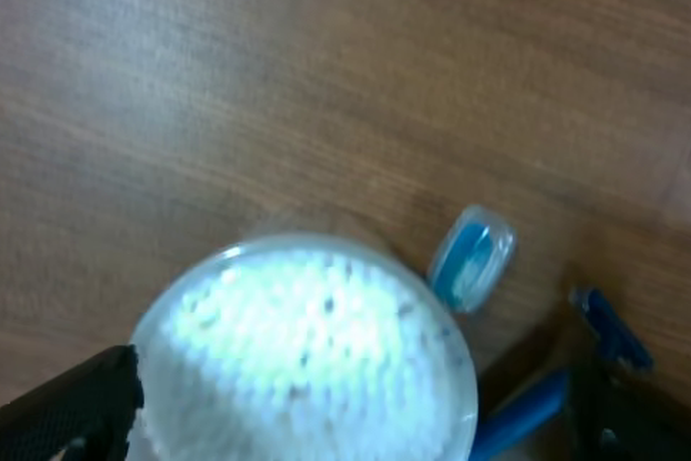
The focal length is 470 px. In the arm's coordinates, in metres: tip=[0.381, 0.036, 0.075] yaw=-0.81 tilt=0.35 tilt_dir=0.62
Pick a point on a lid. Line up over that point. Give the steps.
Lid: pixel (310, 347)
Going straight down, the gripper lands at: (339, 267)
Offset right in the image ≈ -0.008 m
Offset up in the image ≈ 0.001 m
Image right, in the arm's axes = (cos(yaw), sin(yaw)) = (cos(-0.81), sin(-0.81)) = (0.689, -0.724)
Image up, in the arm's axes = (-sin(yaw), cos(yaw)) = (0.724, 0.689)
Move = offset right * image right + offset up * image up = -0.008 * (0.689, -0.724) + 0.001 * (0.724, 0.689) = (-0.005, 0.006) m
New position = tip + move = (0.381, 0.036) + (-0.005, 0.006) = (0.376, 0.042) m
Length of the move = sqrt((-0.005)^2 + 0.006^2) = 0.008 m
Already lined up (within 0.02 m)? 0.008 < 0.02, so yes
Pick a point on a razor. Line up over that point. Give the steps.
Razor: pixel (610, 326)
Going straight down, the gripper lands at: (339, 267)
Offset right in the image ≈ 0.109 m
Offset up in the image ≈ -0.022 m
Image right, in the arm's axes = (cos(yaw), sin(yaw)) = (cos(-0.81), sin(-0.81)) = (0.689, -0.724)
Image up, in the arm's axes = (-sin(yaw), cos(yaw)) = (0.724, 0.689)
Move = offset right * image right + offset up * image up = 0.109 * (0.689, -0.724) + (-0.022) * (0.724, 0.689) = (0.059, -0.094) m
New position = tip + move = (0.381, 0.036) + (0.059, -0.094) = (0.440, -0.058) m
Length of the move = sqrt(0.059^2 + (-0.094)^2) = 0.111 m
Already lined up (within 0.02 m)? 0.111 >= 0.02, so no
